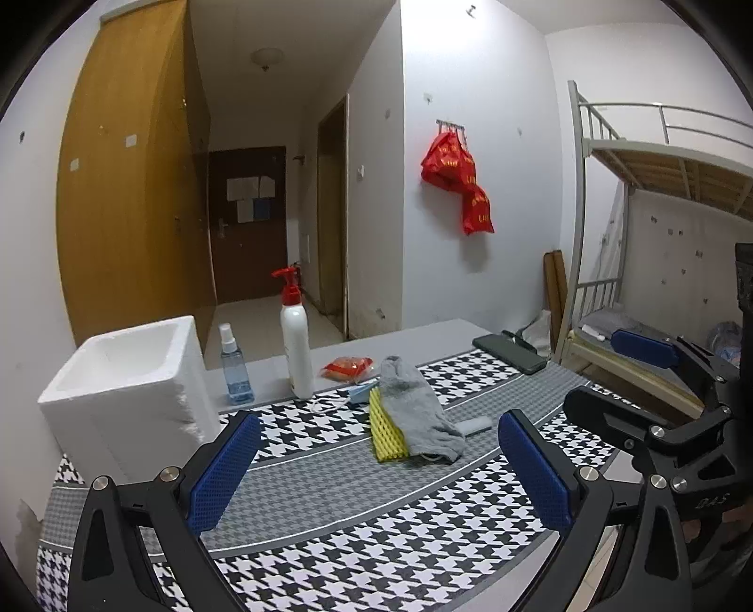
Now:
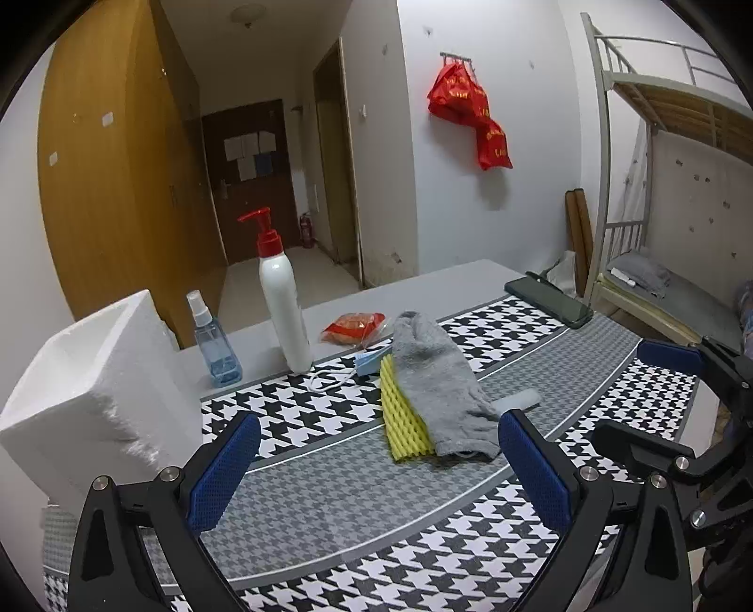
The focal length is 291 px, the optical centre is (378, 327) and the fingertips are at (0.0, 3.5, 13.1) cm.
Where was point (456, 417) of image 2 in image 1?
[425, 430]
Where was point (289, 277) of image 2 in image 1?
[304, 322]
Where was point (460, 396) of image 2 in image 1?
[429, 416]
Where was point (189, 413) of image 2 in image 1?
[215, 421]
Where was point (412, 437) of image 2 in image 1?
[392, 443]
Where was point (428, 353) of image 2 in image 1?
[406, 386]
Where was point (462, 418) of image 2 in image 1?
[430, 431]
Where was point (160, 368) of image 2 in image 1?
[200, 379]
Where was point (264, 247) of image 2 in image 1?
[287, 298]
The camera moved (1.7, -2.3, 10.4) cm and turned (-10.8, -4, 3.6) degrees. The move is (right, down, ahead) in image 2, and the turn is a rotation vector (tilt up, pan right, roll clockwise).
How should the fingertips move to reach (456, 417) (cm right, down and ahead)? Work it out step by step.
Same point in image 1: (425, 430)
Lens distortion: small
Corrected for the turn = (425, 430) rotated by (10.8, 4, -3.6) degrees = (448, 369)
Shift in y = 369 - 417 = -48 px
Pixels from centre = 369 - 327 = 42 px
Depth = (focal length * move down - pixels from centre * move ahead) / shift = (291 * (-2.3) - 42 * 10.4) / (-48) = (-669.3 - 436.8) / (-48) = -1106.1 / (-48) = 23.0 cm
Right of the camera ≈ 6.5 cm
Down from the camera ≈ 7.6 cm
Offset = (right, down, depth) - fingertips = (6.5, 7.6, 23.0) - (0.0, 3.5, 13.1) = (6.5, 4.1, 9.9) cm
Would the fingertips close on that exact spot? no
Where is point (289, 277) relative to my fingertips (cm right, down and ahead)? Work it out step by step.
Same point in image 1: (304, 322)
Lens distortion: too large to triangulate
Depth ≈ 30.2 cm
Right of the camera ≈ -9.7 cm
Down from the camera ≈ -5.5 cm
Offset = (right, down, depth) - fingertips = (-9.7, -5.5, 30.2) - (0.0, 3.5, 13.1) = (-9.7, -9.0, 17.1) cm
Would the fingertips close on that exact spot? no
